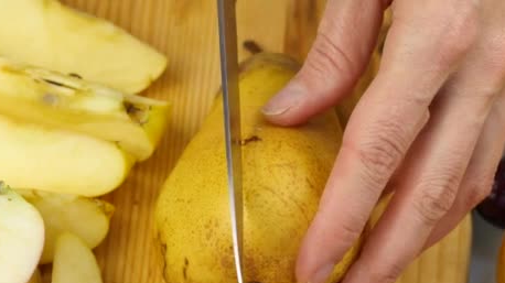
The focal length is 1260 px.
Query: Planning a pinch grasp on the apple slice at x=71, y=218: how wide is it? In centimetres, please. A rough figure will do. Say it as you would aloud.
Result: Two centimetres
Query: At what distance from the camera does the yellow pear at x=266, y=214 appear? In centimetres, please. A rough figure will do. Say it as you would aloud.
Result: Thirty-seven centimetres
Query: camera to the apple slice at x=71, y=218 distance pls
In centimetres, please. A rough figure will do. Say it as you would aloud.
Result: Forty-one centimetres
